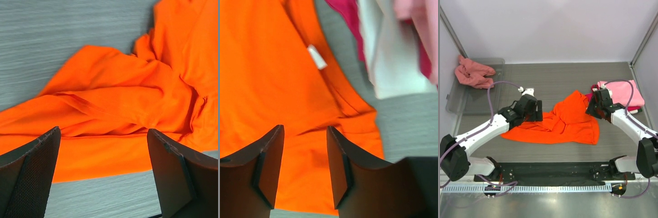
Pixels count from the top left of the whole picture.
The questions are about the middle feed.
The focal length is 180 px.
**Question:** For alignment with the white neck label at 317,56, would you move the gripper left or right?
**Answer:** right

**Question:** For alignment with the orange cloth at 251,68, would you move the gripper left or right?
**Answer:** left

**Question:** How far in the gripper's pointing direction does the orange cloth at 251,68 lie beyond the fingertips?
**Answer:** 9.6 centimetres

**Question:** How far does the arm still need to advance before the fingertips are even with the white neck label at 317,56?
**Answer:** 8.3 centimetres

